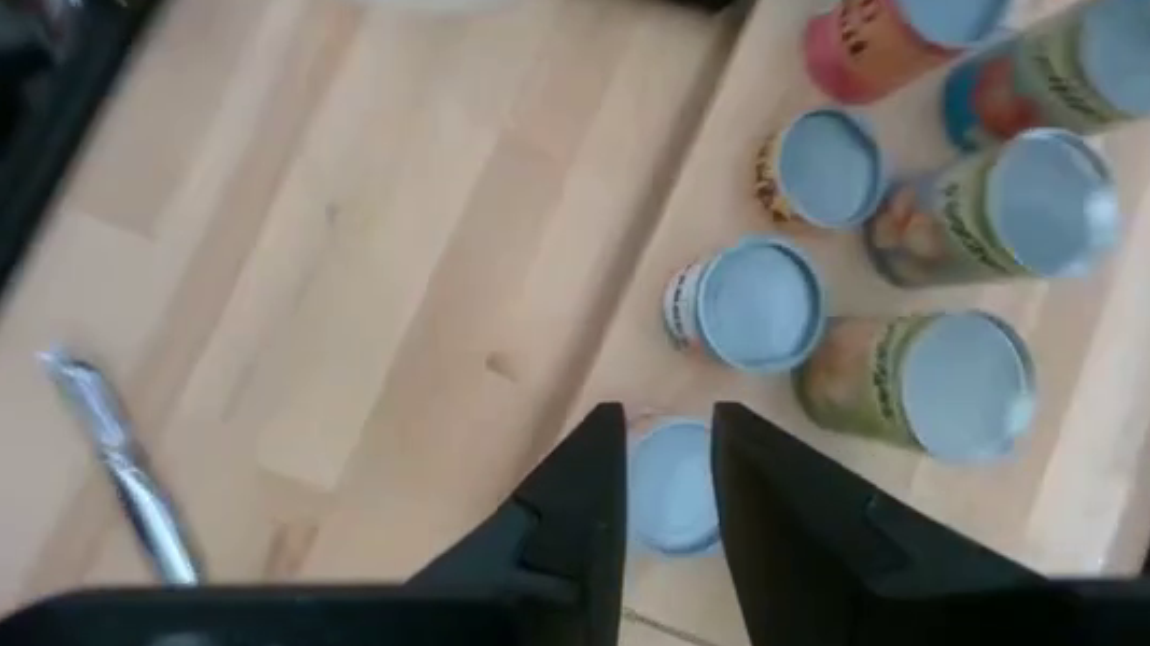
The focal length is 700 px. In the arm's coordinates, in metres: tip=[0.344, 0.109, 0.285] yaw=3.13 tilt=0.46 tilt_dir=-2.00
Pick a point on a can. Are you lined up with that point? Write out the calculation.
Can: pixel (1004, 218)
Going straight down, the gripper lands at: (515, 384)
Offset right in the picture ≈ 0.210 m
Offset up in the picture ≈ 0.078 m
Picture right, in the arm's axes = (cos(yaw), sin(yaw)) = (cos(3.13), sin(3.13)) = (-1.000, 0.012)
Picture up, in the arm's axes = (-sin(yaw), cos(yaw)) = (-0.012, -1.000)
Move = offset right · picture right + offset up · picture up = 0.210 · (-1.000, 0.012) + 0.078 · (-0.012, -1.000) = (-0.211, -0.075) m
Target = tip + move = (0.344, 0.109) + (-0.211, -0.075) = (0.133, 0.034) m
Length of the move = √((-0.211)² + (-0.075)²) = 0.224 m
Lined up (within 0.02 m)? 0.224 ≥ 0.02, so no
